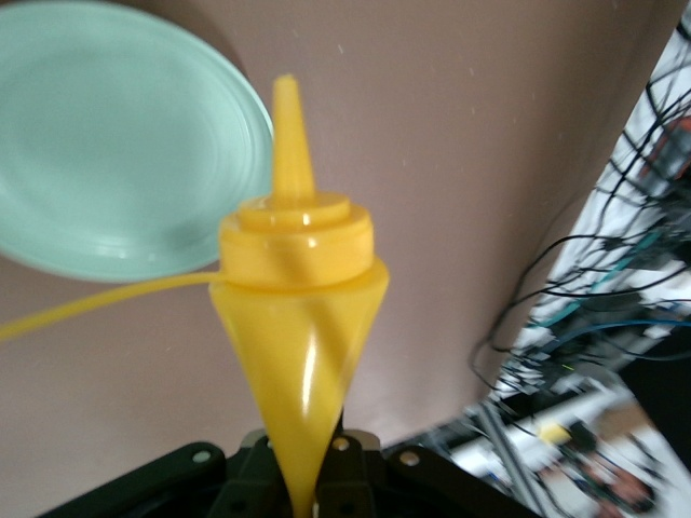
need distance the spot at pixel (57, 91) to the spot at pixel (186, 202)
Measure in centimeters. 10.8
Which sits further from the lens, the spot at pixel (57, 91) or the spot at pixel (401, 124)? spot at pixel (401, 124)
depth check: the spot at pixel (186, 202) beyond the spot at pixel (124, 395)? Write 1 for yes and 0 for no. 0
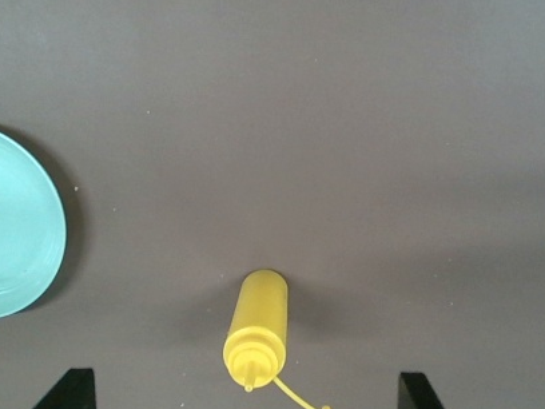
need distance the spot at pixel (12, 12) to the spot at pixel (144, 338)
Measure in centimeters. 34.3
